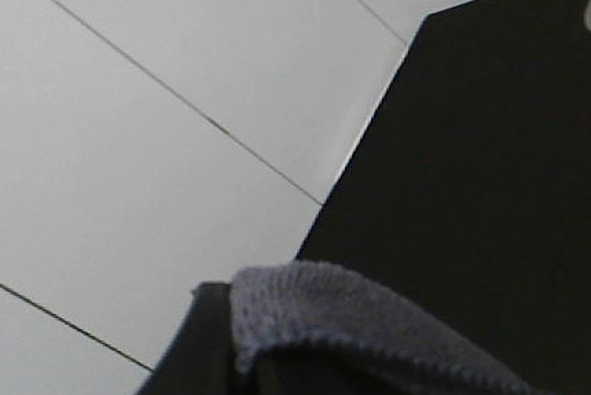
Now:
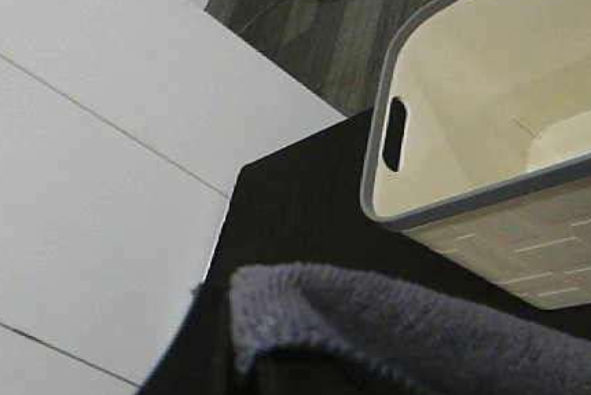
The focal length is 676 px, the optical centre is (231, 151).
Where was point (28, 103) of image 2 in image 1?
out of view
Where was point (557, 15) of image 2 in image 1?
out of view
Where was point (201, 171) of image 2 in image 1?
[385, 13]
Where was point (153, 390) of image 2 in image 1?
on the gripper
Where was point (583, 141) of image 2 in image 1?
out of view
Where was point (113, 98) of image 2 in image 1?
out of view
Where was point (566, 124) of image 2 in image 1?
out of view
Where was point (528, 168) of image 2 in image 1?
out of view
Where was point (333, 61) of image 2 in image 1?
out of view
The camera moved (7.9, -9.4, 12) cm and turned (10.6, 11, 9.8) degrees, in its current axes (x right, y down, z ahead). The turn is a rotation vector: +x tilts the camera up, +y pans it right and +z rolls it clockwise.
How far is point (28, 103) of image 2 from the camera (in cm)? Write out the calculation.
Match in image 1: out of view, so can't triangulate
Depth by eye ≈ 129.5 cm
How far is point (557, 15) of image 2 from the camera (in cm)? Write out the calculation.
Match in image 1: out of view, so can't triangulate
Depth by eye ≈ 70.5 cm
